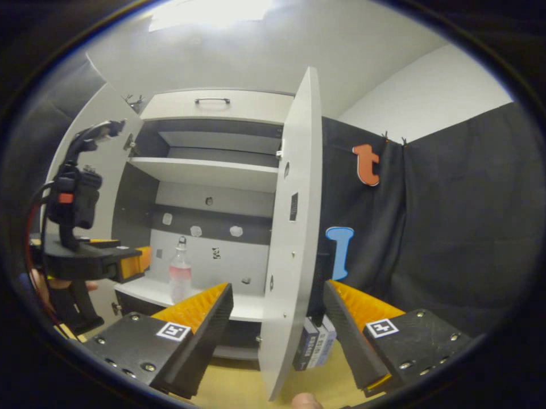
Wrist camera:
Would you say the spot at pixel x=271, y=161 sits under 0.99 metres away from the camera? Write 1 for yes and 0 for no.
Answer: 1
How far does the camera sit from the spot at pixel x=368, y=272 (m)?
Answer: 0.731 metres
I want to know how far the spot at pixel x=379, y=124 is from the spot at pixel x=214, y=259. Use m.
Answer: 1.602 metres
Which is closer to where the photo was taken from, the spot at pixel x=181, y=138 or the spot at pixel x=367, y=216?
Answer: the spot at pixel x=181, y=138
